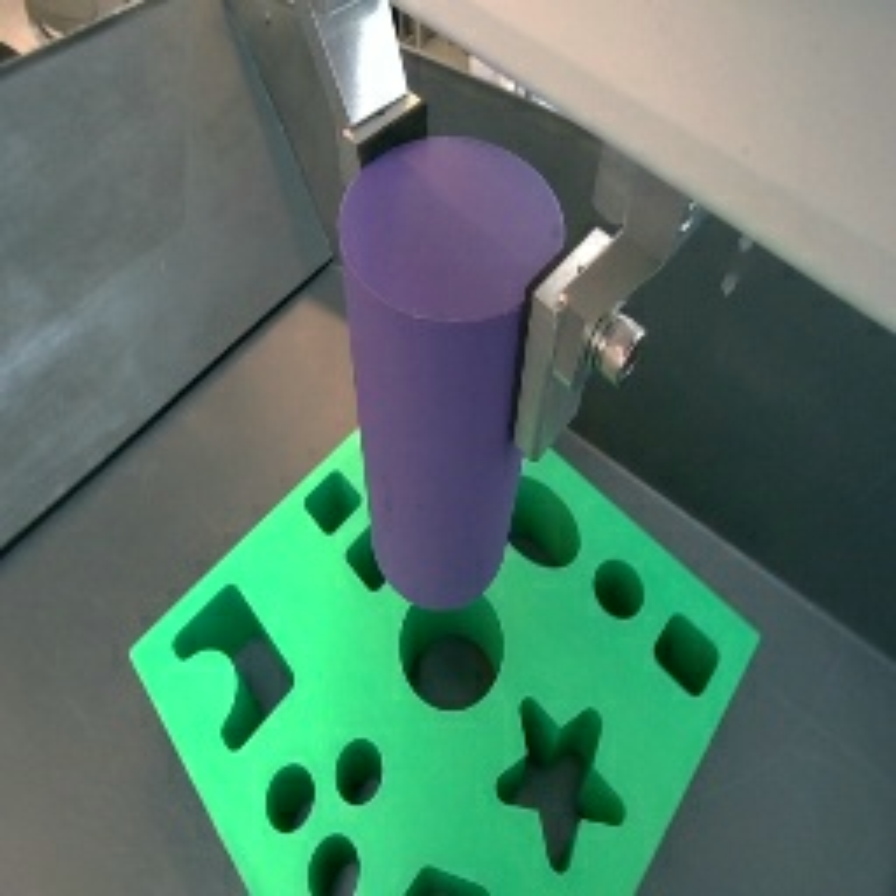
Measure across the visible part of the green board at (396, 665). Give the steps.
Real size: about 30.3 cm
Endpoints: (138, 665), (743, 665)
Size in pixels = 743 - 138 = 605 px
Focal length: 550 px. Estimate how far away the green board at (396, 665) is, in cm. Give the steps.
Distance from the camera = focal length * real size / size in pixels = 550 * 30.3 / 605 = 27.5 cm
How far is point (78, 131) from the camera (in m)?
0.411
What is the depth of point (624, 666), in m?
0.268
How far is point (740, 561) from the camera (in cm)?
34.8
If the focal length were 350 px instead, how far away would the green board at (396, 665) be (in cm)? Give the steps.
Distance from the camera = focal length * real size / size in pixels = 350 * 30.3 / 605 = 17.5 cm
